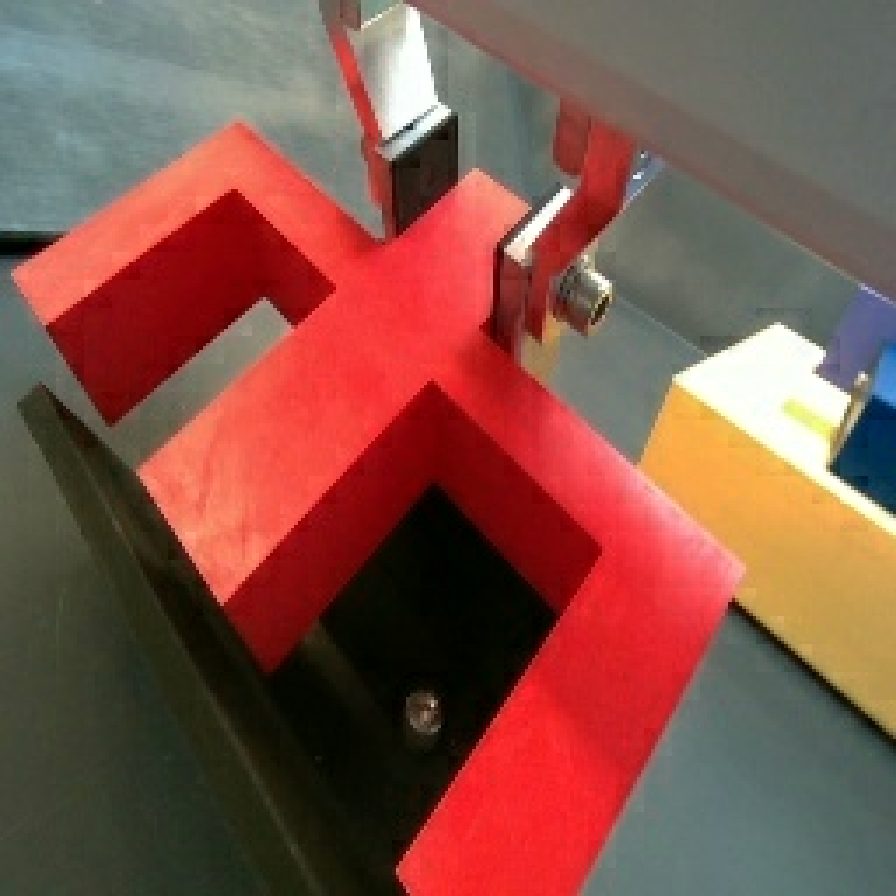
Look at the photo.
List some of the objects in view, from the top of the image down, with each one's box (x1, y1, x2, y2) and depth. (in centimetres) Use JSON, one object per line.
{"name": "purple block", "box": [816, 287, 896, 392], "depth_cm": 30.7}
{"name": "yellow block", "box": [640, 326, 896, 735], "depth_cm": 21.8}
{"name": "blue block", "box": [830, 343, 896, 514], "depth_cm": 20.5}
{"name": "black open box", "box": [21, 388, 556, 896], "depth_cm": 12.5}

